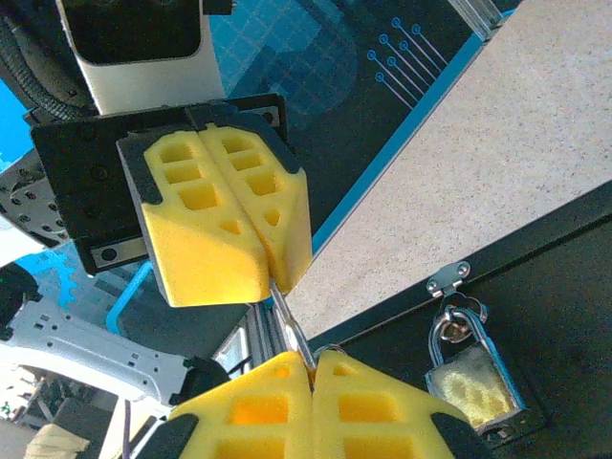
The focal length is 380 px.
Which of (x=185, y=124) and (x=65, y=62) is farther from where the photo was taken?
(x=65, y=62)

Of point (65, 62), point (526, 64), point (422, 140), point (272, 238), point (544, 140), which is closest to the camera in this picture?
point (272, 238)

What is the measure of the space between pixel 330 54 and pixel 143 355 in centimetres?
59.5

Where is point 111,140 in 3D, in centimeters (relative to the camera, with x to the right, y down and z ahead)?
(-7.1, -3.4, 13.6)

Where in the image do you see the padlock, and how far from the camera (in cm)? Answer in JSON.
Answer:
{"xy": [475, 382], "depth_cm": 12.1}

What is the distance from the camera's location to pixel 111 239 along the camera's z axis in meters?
0.160

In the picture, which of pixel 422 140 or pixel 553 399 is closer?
pixel 553 399

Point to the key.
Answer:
(290, 326)

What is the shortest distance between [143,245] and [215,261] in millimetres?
83

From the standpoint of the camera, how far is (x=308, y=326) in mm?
602

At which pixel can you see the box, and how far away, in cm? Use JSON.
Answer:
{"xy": [565, 288], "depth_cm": 12.9}

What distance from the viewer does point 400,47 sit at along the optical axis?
721 millimetres

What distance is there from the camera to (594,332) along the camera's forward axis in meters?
0.116

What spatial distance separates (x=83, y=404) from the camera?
9.943ft

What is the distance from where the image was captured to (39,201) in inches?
8.98

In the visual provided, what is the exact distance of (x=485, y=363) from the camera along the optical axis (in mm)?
123

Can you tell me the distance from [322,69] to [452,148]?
302 mm

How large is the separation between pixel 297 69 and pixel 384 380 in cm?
70.6

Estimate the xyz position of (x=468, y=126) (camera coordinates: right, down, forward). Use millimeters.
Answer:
(240, -159, 555)

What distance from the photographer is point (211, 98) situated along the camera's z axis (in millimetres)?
160
